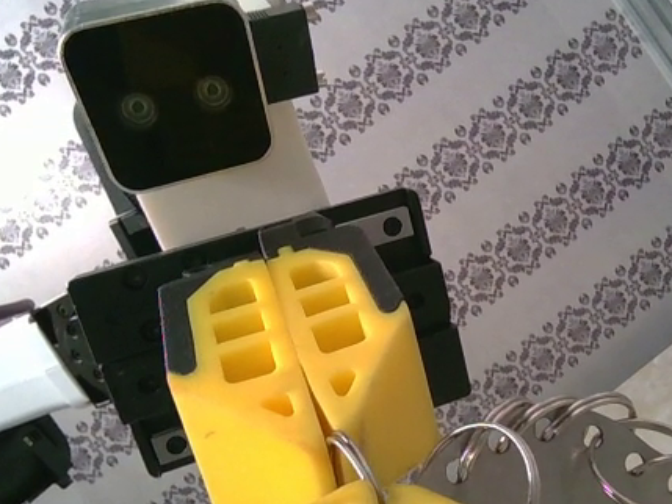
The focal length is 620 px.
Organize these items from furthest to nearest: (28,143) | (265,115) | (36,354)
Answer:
(28,143) > (36,354) > (265,115)

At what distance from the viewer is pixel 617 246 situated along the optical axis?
2.528 ft

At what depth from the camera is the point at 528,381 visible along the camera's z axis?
77.5cm

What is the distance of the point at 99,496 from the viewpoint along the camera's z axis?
0.780m

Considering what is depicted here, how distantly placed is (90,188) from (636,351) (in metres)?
0.716

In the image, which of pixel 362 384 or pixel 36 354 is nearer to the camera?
pixel 362 384

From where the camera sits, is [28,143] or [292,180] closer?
[292,180]

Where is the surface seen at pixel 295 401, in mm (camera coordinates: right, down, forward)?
(-7, 27, 112)

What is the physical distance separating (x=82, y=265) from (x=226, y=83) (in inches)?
26.56

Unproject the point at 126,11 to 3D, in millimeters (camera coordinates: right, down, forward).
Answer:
(-47, -54, 144)

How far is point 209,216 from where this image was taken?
17.6 cm

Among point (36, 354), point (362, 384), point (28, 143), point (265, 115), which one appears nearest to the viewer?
point (362, 384)

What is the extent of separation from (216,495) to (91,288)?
0.072m

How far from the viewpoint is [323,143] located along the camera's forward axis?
0.764 metres

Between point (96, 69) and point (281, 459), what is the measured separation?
9.7cm

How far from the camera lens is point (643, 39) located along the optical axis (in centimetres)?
75.7

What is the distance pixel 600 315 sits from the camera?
2.536 feet

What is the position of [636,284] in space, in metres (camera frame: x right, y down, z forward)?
(0.392, 0.041, 0.772)

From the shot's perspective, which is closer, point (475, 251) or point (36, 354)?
point (36, 354)

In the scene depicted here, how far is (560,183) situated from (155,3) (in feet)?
2.305

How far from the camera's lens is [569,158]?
30.18 inches

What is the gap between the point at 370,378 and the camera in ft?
0.374

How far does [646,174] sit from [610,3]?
0.218m
